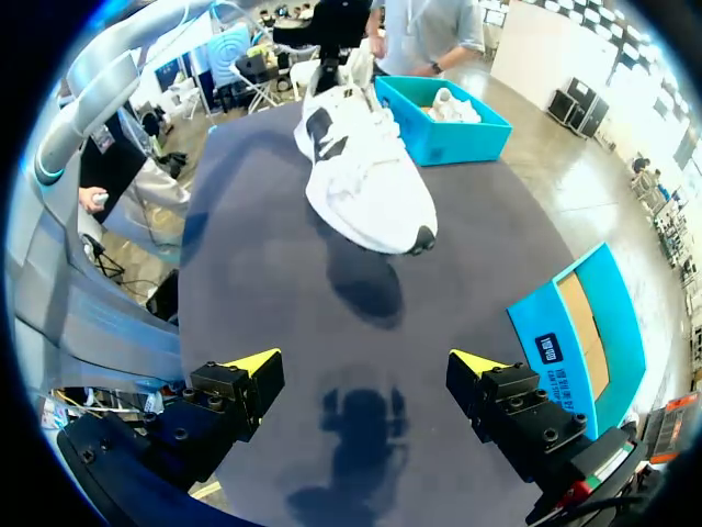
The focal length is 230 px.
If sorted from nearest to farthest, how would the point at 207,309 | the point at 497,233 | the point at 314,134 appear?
the point at 314,134 < the point at 207,309 < the point at 497,233

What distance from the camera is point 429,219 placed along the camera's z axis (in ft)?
0.639

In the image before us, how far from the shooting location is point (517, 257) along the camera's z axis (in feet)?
1.471

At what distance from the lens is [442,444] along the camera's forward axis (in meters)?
0.288

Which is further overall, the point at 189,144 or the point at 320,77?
the point at 189,144

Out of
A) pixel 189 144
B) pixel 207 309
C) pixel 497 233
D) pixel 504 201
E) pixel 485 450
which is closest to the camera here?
pixel 485 450

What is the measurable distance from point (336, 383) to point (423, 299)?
209 mm

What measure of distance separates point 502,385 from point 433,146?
0.570 m

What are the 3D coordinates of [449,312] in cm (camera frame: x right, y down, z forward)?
(14.8, 7.6, 39.1)

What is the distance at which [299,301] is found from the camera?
1.285ft

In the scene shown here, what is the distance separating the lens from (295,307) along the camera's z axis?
386 mm

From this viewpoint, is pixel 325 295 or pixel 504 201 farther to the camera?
pixel 504 201

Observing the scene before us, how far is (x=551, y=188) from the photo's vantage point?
1.733 meters

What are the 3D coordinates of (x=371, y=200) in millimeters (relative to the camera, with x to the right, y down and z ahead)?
(4, -61, 196)

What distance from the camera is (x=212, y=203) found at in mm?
489

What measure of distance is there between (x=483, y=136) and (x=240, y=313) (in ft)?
2.361

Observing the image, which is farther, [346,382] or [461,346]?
[461,346]

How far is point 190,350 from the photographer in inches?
13.12

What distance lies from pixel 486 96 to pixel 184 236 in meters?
4.431

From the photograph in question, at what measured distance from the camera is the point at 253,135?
62.7cm

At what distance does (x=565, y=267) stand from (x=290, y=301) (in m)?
0.667

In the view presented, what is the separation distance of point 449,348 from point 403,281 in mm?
146

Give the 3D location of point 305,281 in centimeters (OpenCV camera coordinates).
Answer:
(-11.0, 2.1, 40.7)
